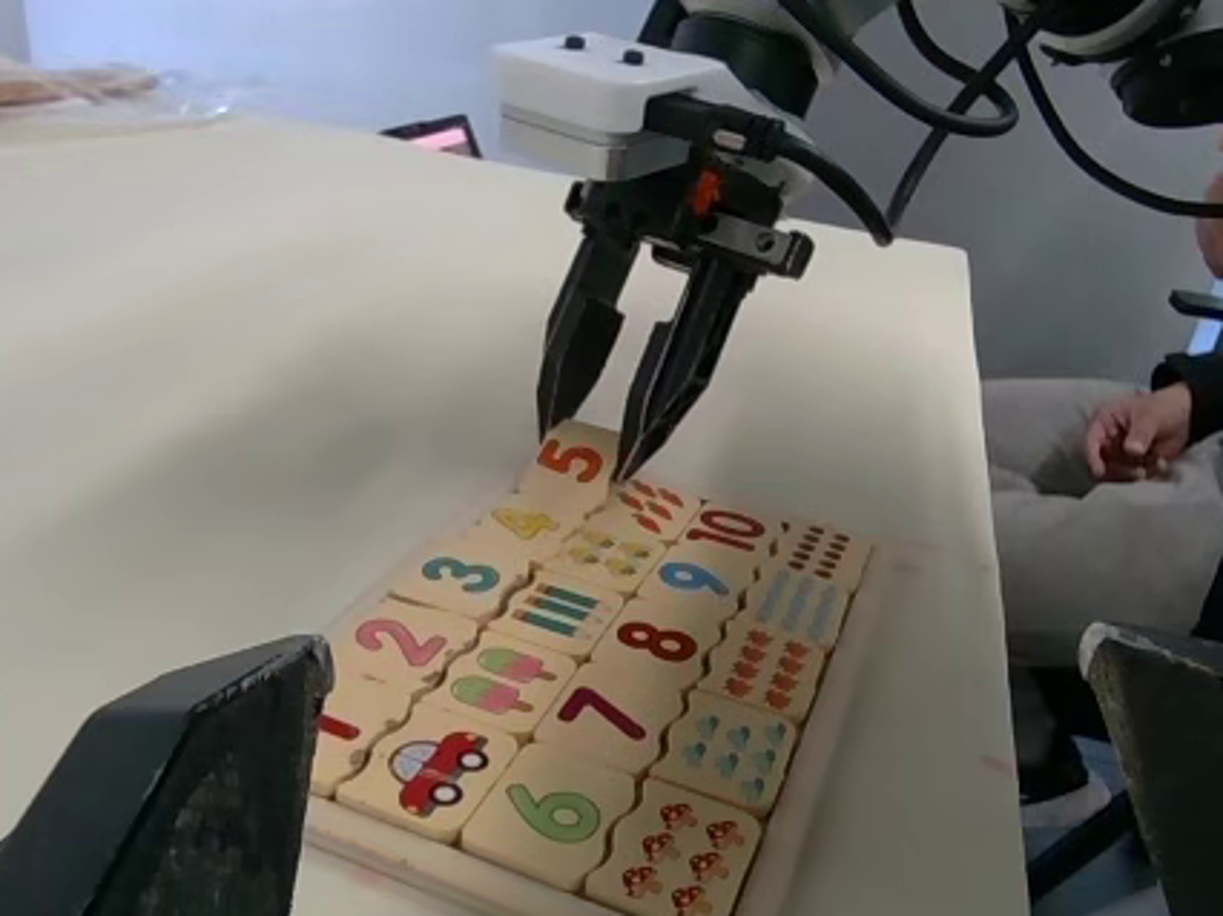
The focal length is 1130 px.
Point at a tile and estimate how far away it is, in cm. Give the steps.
Location: (552, 811)
Edge pixels: (492, 789), (606, 837)
Apparent size = √((606 − 492)² + (837 − 789)²) = 124 px
Actual size ≈ 2.7 cm
Depth = focal length × actual size / apparent size = 1130 × 2.7 / 124 = 24.6 cm
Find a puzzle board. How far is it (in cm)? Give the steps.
Location: (589, 702)
Edge pixels: (369, 602), (823, 782)
Apparent size = √((823 − 369)² + (782 − 602)²) = 488 px
Actual size ≈ 12.5 cm
Depth = focal length × actual size / apparent size = 1130 × 12.5 / 488 = 28.9 cm
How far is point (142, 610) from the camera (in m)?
0.286
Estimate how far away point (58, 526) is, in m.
0.314
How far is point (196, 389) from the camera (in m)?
0.408
